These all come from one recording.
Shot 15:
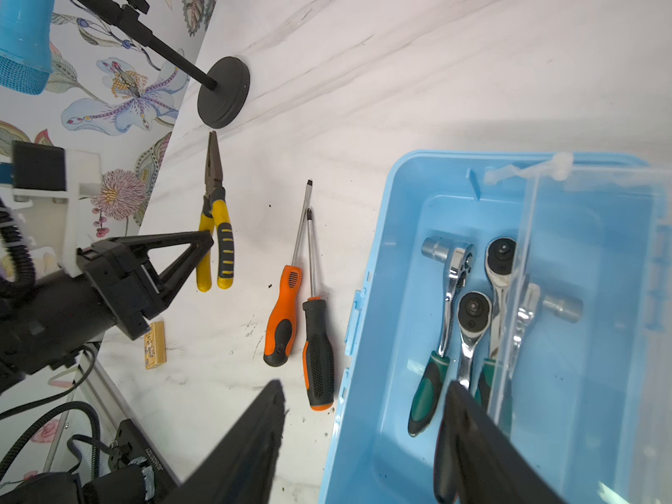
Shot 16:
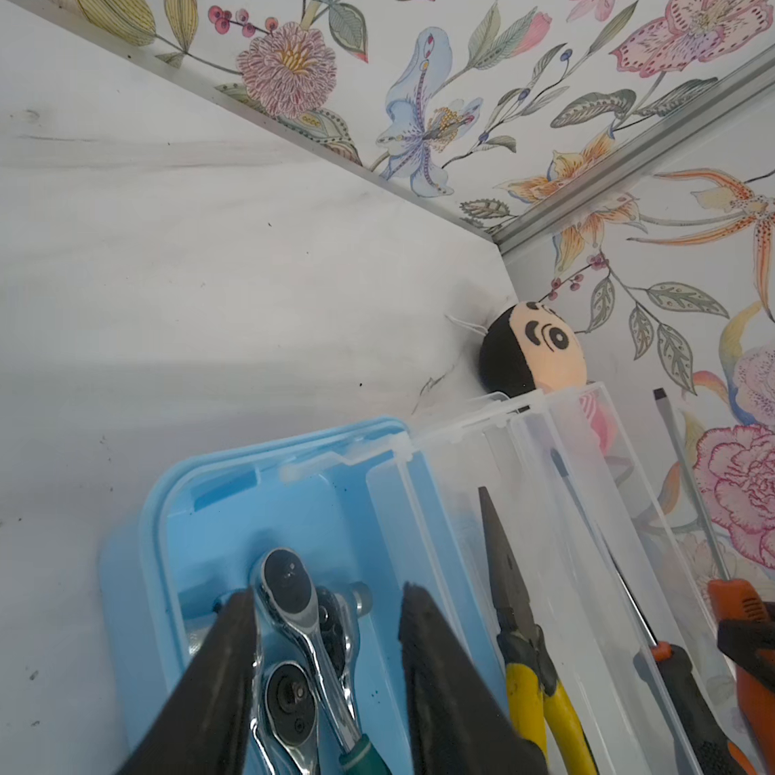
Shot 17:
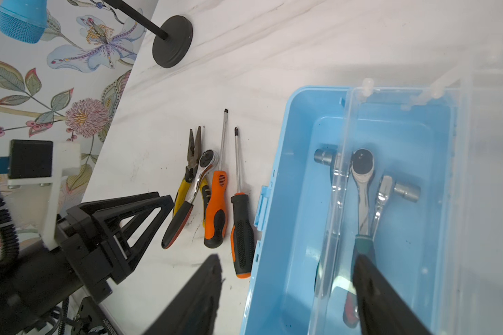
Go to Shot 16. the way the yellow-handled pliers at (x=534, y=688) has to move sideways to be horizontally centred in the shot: left.
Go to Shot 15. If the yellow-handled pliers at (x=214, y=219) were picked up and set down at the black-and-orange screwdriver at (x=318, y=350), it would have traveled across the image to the right.
